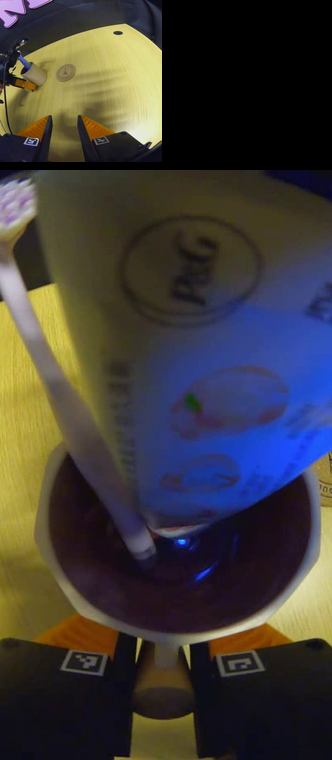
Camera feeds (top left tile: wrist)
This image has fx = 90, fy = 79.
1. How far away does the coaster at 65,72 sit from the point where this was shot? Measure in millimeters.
Around 346mm.
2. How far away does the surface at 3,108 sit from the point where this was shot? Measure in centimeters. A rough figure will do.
It's roughly 36cm from the lens.
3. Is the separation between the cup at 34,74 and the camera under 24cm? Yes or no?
No.
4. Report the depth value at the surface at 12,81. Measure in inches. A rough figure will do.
Looks like 9in.
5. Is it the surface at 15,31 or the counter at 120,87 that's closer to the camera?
The counter at 120,87 is in front.
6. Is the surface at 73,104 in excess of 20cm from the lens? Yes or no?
Yes.
